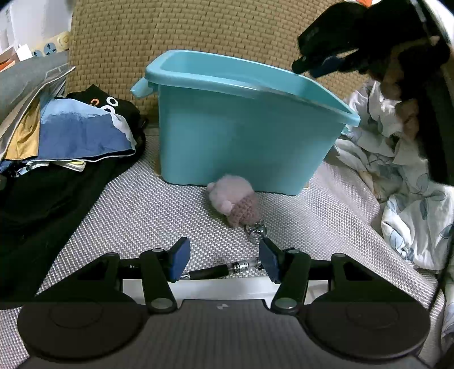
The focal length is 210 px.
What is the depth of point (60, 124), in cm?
21.8
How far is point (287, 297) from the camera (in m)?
0.06
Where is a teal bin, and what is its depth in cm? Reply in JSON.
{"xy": [265, 125], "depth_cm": 22.1}
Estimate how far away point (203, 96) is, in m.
0.19
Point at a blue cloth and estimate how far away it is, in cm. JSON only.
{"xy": [74, 130], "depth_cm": 23.2}
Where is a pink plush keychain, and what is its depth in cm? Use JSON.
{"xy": [232, 196], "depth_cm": 22.9}
